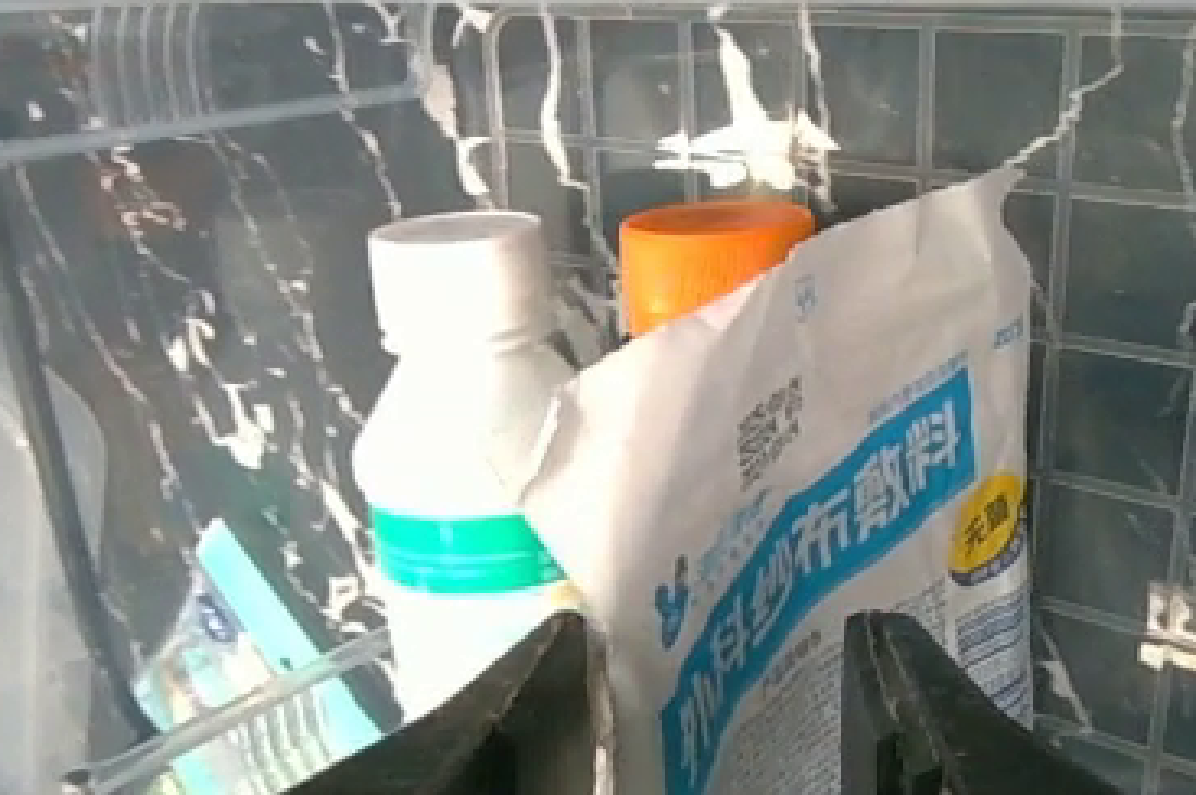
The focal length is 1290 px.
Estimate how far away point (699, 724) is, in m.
0.149
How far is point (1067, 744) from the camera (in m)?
0.212
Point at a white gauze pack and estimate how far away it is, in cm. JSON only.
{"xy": [796, 457], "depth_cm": 15.7}
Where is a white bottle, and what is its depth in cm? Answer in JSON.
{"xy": [464, 288], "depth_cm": 20.4}
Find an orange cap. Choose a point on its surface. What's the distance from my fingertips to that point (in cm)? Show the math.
Where the fingertips would meet: at (718, 632), depth ≈ 14.9 cm
Orange cap: at (689, 255), depth ≈ 17.6 cm
Forward = object depth − fingertip depth = 17.6 − 14.9 = 2.7 cm
Right of the fingertips ≈ -0.5 cm
Down from the fingertips ≈ -4.9 cm
Total distance = √(forward² + right² + down²) = √(2.7² + (-0.5)² + (-4.9)²) = 5.6 cm
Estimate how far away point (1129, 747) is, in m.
0.206
